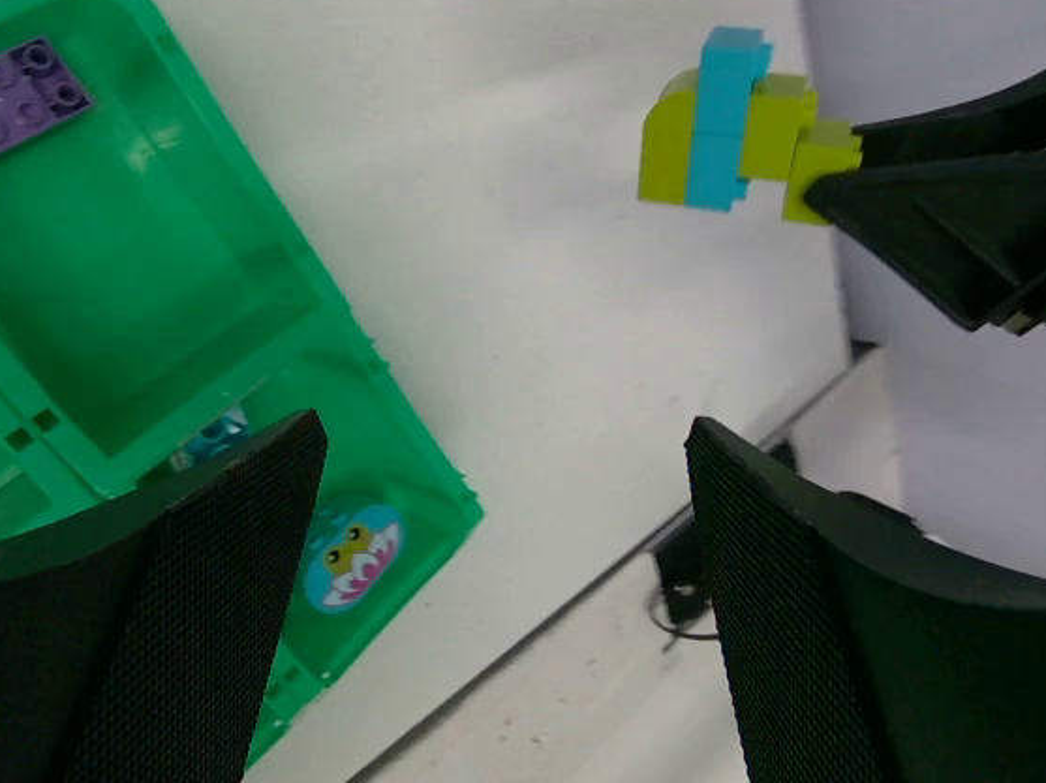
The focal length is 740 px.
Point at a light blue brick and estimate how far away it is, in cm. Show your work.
Location: (735, 55)
Endpoints: (727, 136), (739, 29)
Size in pixels = √((739 - 727)² + (136 - 29)²) = 108 px
True size ≈ 3.9 cm
Depth = focal length × true size / size in pixels = 740 × 3.9 / 108 = 26.7 cm
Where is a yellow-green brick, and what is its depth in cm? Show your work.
Location: (782, 111)
Endpoints: (771, 178), (788, 76)
Size in pixels = √((788 - 771)² + (178 - 76)²) = 103 px
True size ≈ 3.8 cm
Depth = focal length × true size / size in pixels = 740 × 3.8 / 103 = 27.3 cm
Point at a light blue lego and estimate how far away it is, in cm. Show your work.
Location: (714, 186)
Endpoints: (715, 208), (721, 135)
Size in pixels = √((721 - 715)² + (208 - 135)²) = 73 px
True size ≈ 2.9 cm
Depth = focal length × true size / size in pixels = 740 × 2.9 / 73 = 29.4 cm
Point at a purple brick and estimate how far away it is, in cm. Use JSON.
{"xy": [4, 98], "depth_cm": 28.7}
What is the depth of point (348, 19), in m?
0.394
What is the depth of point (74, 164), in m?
0.317
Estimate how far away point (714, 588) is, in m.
0.128
